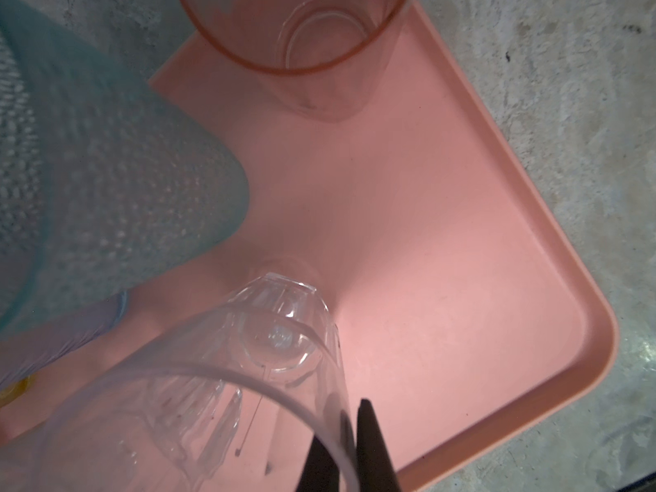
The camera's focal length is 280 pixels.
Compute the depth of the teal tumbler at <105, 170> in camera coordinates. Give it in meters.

Around 0.064 meters.

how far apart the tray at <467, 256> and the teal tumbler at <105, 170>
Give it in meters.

Around 0.162 meters.

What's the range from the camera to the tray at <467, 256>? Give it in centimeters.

Around 15.7 centimeters.

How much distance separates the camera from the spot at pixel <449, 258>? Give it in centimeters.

Around 15.9 centimeters.

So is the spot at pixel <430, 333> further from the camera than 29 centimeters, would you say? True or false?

False.

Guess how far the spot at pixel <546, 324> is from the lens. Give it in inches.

Around 6.1 inches.

